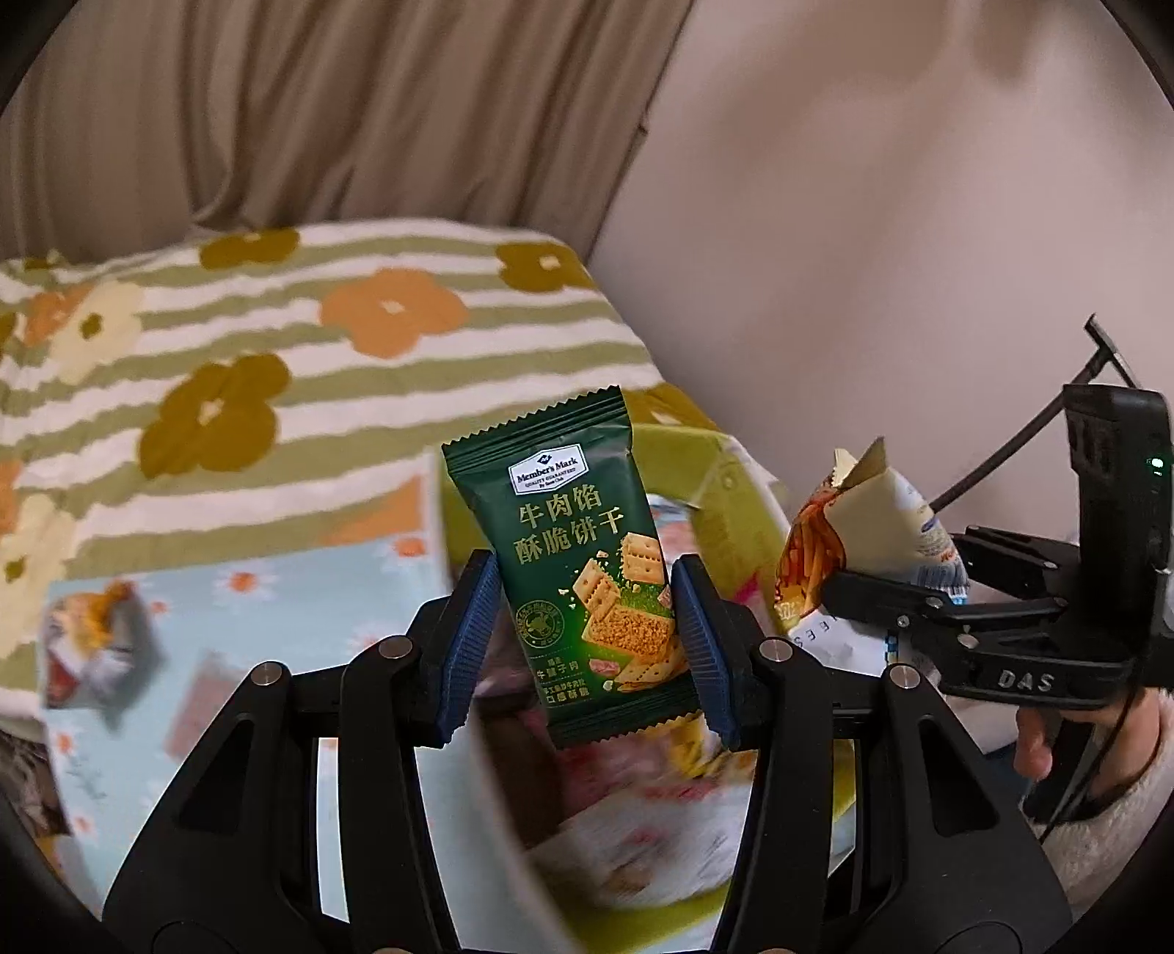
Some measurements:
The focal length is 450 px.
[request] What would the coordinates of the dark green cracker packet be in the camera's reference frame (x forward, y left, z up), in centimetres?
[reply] (11.8, 0.1, -2.5)
